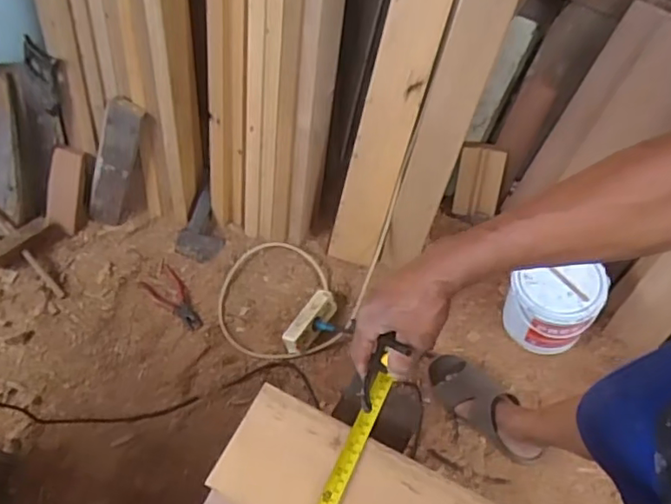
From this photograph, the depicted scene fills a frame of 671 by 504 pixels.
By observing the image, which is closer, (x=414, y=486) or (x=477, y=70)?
(x=414, y=486)

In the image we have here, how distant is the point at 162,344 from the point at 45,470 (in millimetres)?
340

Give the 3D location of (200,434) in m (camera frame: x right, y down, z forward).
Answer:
(-0.287, 0.387, 1.223)

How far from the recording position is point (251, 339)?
1.335 m

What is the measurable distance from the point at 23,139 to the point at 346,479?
1.142 meters

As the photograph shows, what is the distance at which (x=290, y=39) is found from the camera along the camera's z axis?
1.086 metres

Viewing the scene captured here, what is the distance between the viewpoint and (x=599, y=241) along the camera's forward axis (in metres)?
0.454

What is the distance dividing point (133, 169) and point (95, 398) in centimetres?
52.0

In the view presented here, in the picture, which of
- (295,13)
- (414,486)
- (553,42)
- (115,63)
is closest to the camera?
(414,486)

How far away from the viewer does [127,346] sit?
131.6 cm

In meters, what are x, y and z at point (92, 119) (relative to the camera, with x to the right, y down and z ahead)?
(-0.533, -0.290, 1.258)

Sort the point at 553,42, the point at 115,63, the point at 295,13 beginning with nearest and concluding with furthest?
1. the point at 295,13
2. the point at 115,63
3. the point at 553,42

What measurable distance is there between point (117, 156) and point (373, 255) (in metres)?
0.630

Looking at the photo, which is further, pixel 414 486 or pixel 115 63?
pixel 115 63

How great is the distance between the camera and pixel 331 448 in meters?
0.572

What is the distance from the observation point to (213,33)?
1103 mm

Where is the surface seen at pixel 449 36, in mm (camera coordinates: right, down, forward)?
(213, -404, 1097)

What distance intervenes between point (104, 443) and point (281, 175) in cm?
68.8

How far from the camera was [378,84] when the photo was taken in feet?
3.753

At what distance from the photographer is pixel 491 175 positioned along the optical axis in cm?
145.9

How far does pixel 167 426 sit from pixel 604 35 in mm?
1273

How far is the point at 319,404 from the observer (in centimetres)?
124.9
